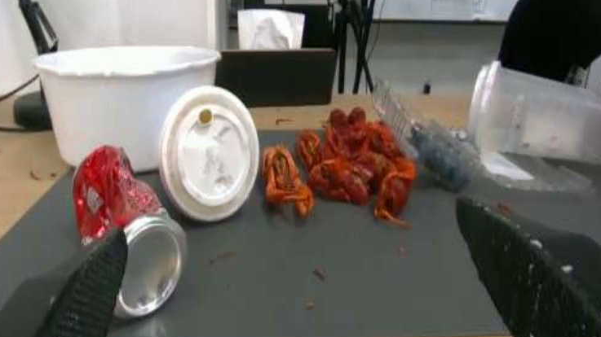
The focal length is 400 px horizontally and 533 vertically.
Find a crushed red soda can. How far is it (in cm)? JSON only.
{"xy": [113, 199], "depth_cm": 28.6}
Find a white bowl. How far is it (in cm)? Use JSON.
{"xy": [110, 95], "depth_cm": 40.9}
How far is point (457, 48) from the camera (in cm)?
278.1
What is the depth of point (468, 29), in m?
2.738
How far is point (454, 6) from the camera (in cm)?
251.7
